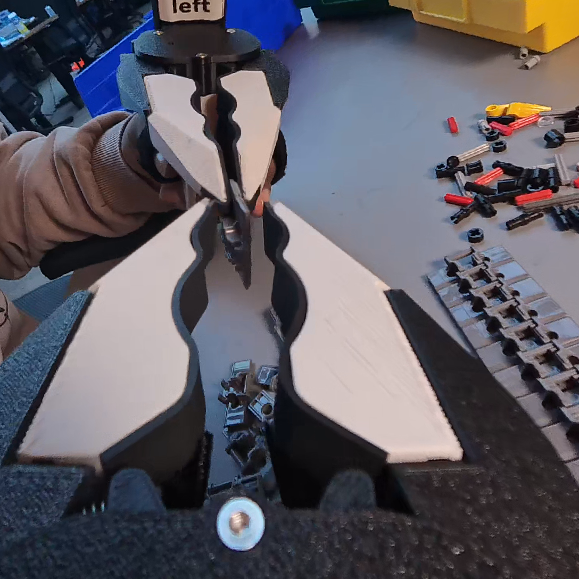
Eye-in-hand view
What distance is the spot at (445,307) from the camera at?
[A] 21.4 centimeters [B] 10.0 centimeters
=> [A] 21.4 centimeters
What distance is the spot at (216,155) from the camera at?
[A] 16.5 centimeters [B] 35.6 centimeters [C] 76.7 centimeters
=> [A] 16.5 centimeters
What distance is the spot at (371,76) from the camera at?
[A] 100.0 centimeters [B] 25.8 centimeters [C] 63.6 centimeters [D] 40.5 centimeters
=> [D] 40.5 centimeters
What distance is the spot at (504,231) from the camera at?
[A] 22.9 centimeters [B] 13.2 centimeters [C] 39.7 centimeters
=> [A] 22.9 centimeters
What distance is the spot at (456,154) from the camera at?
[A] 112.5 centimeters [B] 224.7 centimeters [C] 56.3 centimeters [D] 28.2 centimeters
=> [D] 28.2 centimeters
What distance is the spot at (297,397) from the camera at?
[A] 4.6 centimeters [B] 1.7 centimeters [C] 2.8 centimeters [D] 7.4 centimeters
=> [D] 7.4 centimeters
